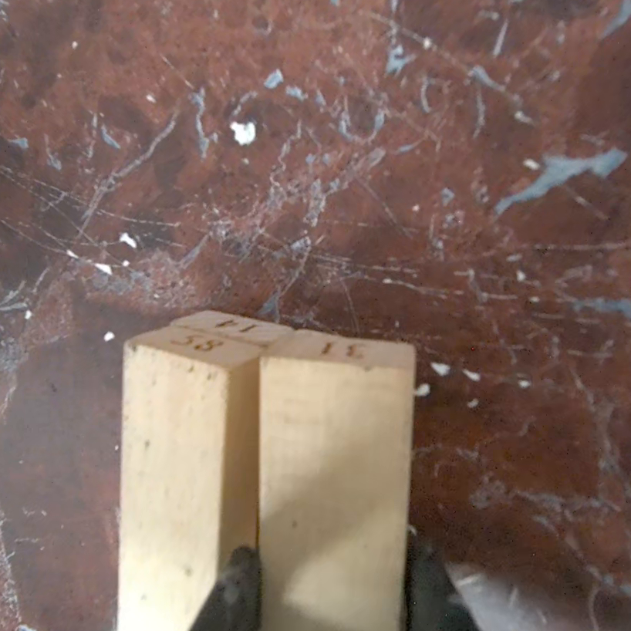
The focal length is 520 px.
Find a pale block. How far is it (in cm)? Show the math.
Location: (337, 384)
Endpoints: (259, 532), (405, 534)
Size in the image = √((405 − 259)² + (534 − 532)²) = 146 px
Physical size ≈ 2.4 cm
Distance from the camera = focal length × physical size ÷ size in the image = 520 × 2.4 ÷ 146 = 8.5 cm
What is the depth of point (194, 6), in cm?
11.9
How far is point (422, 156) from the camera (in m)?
0.103
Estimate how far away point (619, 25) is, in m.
0.088
